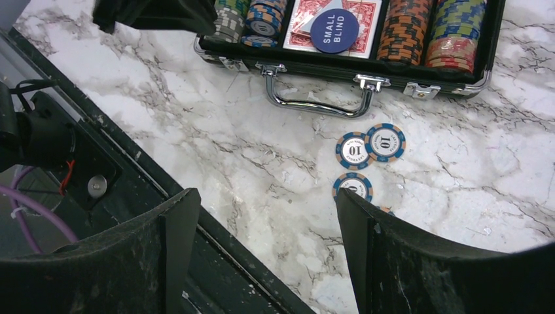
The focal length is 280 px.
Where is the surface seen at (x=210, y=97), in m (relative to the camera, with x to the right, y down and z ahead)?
(-0.084, -0.075, 0.347)

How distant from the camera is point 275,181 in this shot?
0.311 m

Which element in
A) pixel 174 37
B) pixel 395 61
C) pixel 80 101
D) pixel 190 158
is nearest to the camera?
pixel 395 61

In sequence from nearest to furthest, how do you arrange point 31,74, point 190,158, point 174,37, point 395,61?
point 395,61 < point 190,158 < point 174,37 < point 31,74

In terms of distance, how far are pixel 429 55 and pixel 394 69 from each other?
0.105 feet

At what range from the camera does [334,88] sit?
31.0cm

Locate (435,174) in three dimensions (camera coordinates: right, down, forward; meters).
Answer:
(0.151, 0.015, 0.272)

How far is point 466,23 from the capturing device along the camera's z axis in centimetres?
24.0

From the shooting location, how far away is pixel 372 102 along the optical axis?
0.298m

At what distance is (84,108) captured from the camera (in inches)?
15.58

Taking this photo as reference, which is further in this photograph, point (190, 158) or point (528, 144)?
point (190, 158)

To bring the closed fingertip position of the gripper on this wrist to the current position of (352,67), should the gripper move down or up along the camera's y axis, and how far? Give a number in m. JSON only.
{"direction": "up", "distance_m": 0.106}

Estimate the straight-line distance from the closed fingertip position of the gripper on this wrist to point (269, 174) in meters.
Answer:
0.165

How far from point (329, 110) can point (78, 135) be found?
1.097 feet

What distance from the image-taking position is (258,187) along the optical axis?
1.034ft

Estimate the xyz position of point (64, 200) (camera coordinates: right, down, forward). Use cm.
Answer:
(-28.8, 5.6, 37.7)

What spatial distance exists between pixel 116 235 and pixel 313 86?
0.267m

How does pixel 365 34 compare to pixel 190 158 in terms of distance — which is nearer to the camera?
pixel 365 34

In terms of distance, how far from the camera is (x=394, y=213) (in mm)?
277

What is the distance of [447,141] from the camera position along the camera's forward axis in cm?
27.4

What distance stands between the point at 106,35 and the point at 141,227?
0.425 m

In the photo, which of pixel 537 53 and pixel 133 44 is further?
pixel 133 44

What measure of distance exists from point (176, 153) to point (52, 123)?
16.5 centimetres

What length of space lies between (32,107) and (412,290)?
1.741ft

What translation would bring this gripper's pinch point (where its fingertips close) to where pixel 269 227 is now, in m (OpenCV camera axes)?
(-0.005, 0.055, 0.156)

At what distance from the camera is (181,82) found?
36.1cm

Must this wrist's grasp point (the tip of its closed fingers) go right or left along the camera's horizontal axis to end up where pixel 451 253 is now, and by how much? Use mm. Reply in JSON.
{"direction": "right", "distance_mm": 44}
